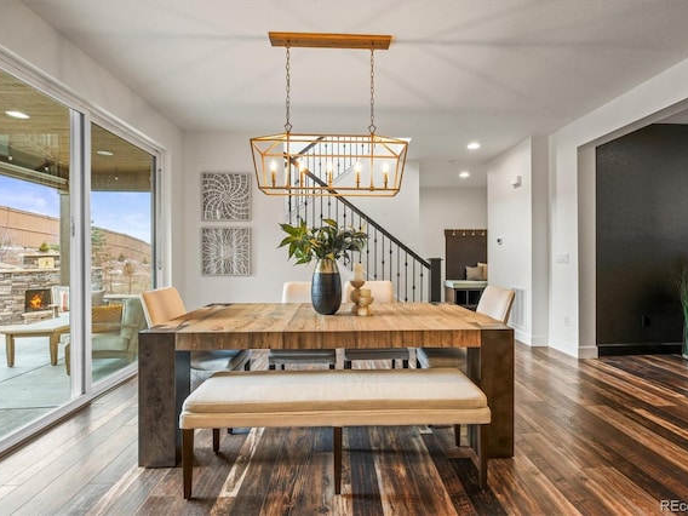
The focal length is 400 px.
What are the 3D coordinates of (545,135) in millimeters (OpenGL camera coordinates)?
(2474, 1506, -4821)

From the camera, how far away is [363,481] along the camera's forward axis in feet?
6.36

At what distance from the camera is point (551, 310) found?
481 centimetres

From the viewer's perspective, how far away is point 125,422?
2706mm

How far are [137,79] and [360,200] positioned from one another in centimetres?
373

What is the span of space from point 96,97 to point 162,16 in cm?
100

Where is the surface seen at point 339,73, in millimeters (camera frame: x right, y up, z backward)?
(-31, 1483, -3191)

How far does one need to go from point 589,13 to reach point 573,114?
77.0 inches

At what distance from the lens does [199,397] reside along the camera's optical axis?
1844 mm

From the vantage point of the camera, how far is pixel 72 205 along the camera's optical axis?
292cm

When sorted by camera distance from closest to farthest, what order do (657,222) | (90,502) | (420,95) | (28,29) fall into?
(90,502) → (28,29) → (420,95) → (657,222)

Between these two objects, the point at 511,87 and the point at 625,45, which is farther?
the point at 511,87

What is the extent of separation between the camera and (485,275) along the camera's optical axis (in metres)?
8.22

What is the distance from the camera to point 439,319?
7.89 ft

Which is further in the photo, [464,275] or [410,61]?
[464,275]

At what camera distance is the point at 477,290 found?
280 inches

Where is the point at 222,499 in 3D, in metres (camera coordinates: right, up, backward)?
(-0.55, -1.10, -1.82)

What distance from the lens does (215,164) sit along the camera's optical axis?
4812 mm

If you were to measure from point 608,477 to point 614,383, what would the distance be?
1.81 metres

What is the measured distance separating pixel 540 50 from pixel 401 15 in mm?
1129

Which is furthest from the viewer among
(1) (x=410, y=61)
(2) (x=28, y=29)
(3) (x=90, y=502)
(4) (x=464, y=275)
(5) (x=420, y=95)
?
(4) (x=464, y=275)

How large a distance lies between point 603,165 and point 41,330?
5406 mm
